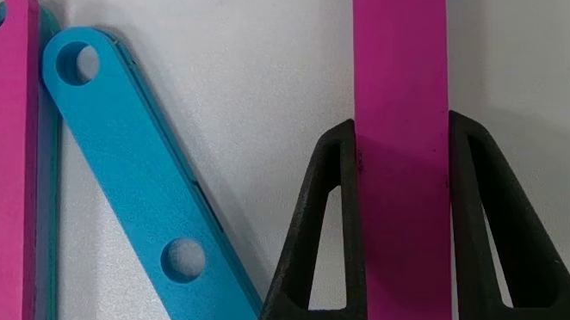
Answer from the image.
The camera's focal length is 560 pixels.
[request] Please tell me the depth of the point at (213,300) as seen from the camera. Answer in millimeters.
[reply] From where the picture was taken, the point at (213,300) is about 126mm away.
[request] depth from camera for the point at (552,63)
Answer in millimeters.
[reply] The z-distance from the camera to the point at (552,63) is 121mm.
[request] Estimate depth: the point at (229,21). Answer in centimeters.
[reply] The distance between the lens and the point at (229,21) is 13.6cm.
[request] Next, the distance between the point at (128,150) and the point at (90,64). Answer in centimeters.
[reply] Taking depth into account, the point at (128,150) and the point at (90,64) are 2.6cm apart.
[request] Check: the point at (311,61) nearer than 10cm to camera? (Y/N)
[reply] N
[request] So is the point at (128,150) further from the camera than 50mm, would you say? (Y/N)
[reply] Y
